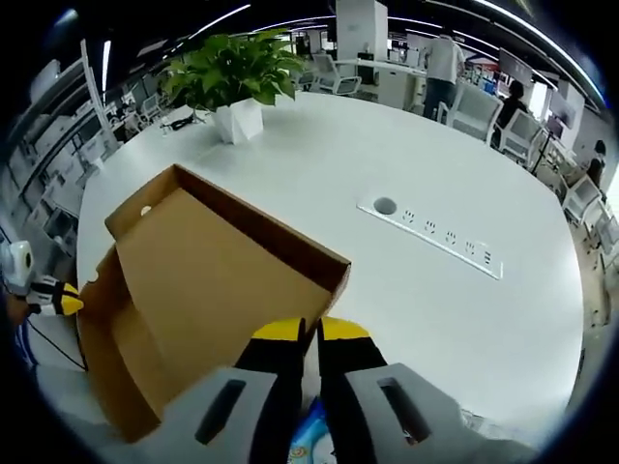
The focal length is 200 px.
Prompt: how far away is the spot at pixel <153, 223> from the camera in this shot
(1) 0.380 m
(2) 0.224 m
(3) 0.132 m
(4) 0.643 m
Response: 2

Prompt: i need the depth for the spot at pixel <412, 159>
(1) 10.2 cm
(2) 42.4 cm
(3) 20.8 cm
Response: 2

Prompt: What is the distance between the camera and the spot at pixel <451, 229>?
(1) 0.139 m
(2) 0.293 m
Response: 2

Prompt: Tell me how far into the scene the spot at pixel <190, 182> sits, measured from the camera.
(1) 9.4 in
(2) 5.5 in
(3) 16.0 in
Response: 1

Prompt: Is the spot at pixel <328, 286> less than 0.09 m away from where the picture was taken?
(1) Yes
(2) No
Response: 2

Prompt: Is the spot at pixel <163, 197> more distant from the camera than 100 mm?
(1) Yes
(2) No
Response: 1

